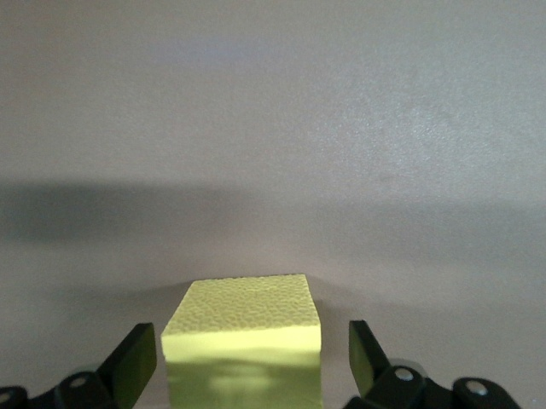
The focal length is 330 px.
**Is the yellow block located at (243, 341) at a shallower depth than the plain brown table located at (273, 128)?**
yes

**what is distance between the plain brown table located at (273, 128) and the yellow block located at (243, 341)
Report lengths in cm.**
approximately 10.2 cm

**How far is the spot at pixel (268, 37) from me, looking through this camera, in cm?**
approximately 16.4 cm

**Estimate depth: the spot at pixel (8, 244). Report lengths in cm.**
approximately 17.2 cm

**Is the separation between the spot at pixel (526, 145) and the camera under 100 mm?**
no

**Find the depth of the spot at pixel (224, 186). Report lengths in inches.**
approximately 6.7 in

